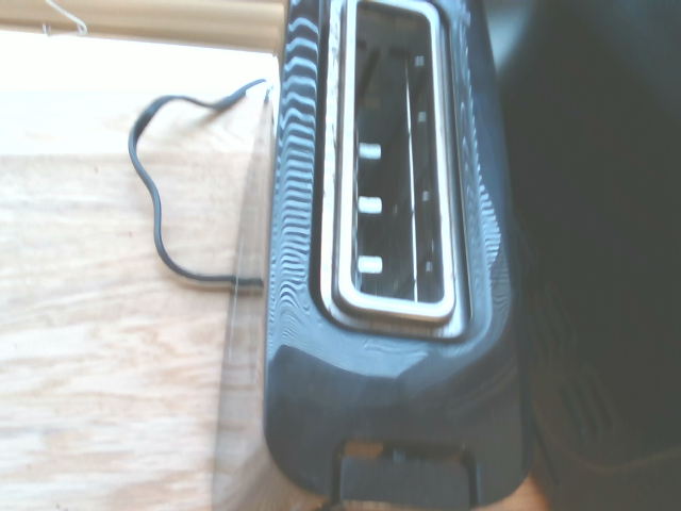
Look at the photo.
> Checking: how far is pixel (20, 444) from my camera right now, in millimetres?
282 millimetres
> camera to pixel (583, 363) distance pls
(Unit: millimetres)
284 millimetres
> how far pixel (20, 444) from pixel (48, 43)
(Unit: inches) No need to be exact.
9 inches
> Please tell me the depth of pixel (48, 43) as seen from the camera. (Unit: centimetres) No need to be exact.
38 centimetres
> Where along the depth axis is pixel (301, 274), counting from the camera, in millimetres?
190 millimetres
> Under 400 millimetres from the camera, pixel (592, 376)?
Yep
